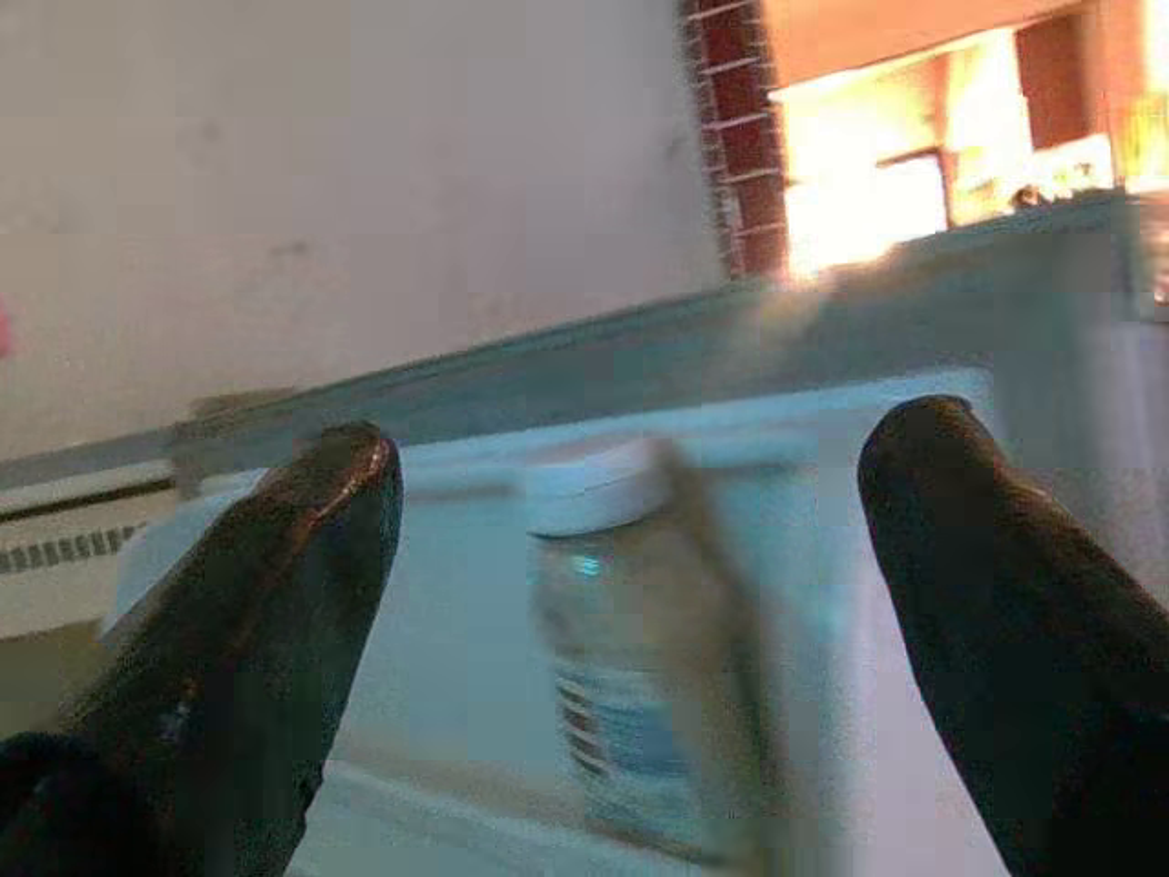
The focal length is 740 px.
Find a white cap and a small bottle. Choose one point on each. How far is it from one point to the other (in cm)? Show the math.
White cap: pixel (590, 485), depth ≈ 16.7 cm
Small bottle: pixel (634, 612), depth ≈ 16.4 cm
Offset across the image ≈ 3.0 cm
Depth offset = 16.7 - 16.4 = 0.3 cm
Straight-line distance = sqrt(offset across the image^2 + depth offset^2) = sqrt(3.0^2 + 0.3^2) = 3.0 cm
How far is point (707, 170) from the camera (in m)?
0.823
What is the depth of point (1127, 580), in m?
0.064
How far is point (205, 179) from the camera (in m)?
0.821
